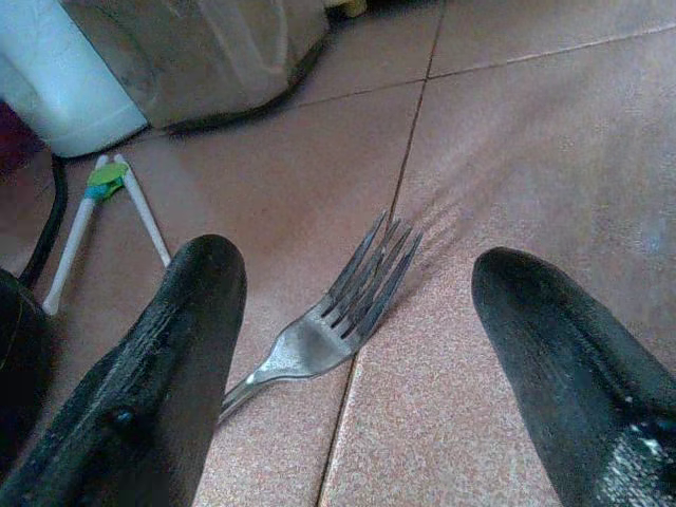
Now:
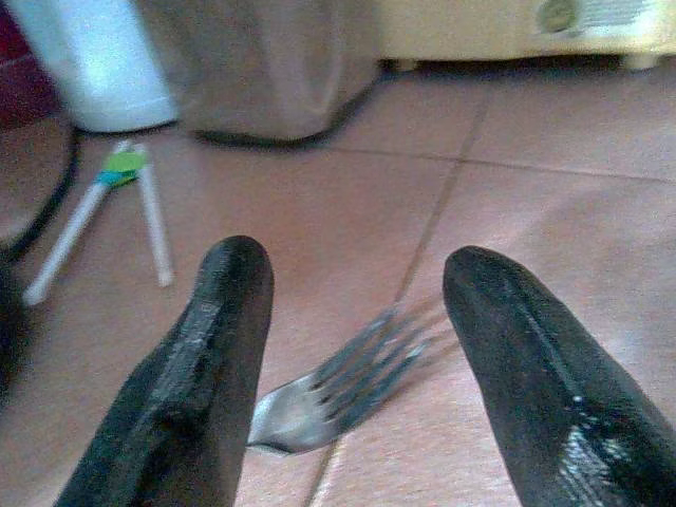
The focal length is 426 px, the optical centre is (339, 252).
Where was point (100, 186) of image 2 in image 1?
[90, 200]
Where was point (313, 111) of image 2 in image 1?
[269, 72]
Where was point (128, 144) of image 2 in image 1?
[108, 157]
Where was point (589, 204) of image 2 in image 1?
[561, 79]
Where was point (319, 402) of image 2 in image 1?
[332, 325]
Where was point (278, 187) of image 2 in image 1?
[256, 154]
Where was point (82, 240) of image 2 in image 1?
[85, 251]
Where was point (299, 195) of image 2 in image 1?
[277, 155]
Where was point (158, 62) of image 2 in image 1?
[112, 67]
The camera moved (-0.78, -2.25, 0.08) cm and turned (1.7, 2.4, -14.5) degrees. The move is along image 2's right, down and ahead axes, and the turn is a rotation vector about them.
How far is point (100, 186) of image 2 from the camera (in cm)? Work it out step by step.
Same point in image 1: (90, 200)
Lens distortion: small
Corrected for the turn = (90, 200) rotated by (-1.7, -2.4, 14.5) degrees = (87, 147)
Parallax in y = 147 - 186 = -39 px
Pixels from centre = 147 - 252 = -105 px
Depth = (focal length * move down - pixels from centre * move ahead) / parallax = (426 * (-2.25) - (-105) * 0.08) / (-39) = (-958.5 - (-8.4)) / (-39) = -950.1 / (-39) = 24.4 cm
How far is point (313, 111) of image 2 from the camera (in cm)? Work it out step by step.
Same point in image 1: (269, 72)
Lens distortion: small
Corrected for the turn = (269, 72) rotated by (-1.7, -2.4, 14.5) degrees = (297, 72)
Parallax in y = 72 - 111 = -39 px
Pixels from centre = 72 - 252 = -180 px
Depth = (focal length * move down - pixels from centre * move ahead) / parallax = (426 * (-2.25) - (-180) * 0.08) / (-39) = (-958.5 - (-14.4)) / (-39) = -944.1 / (-39) = 24.2 cm
